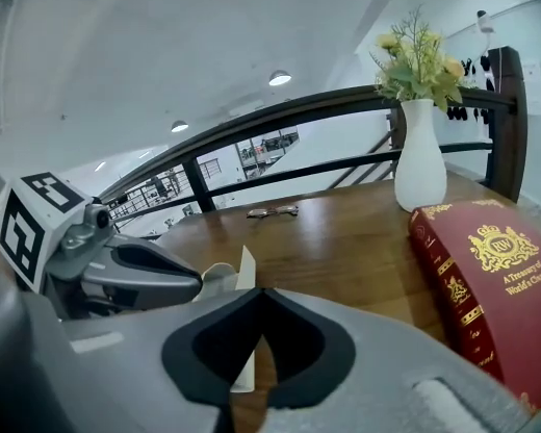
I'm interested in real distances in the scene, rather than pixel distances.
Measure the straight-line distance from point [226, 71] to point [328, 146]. The distance is about 3761 mm.
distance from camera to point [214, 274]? 231 mm.
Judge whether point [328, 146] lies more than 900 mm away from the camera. yes
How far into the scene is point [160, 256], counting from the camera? 141 mm or so.
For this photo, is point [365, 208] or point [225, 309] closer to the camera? I'd say point [225, 309].
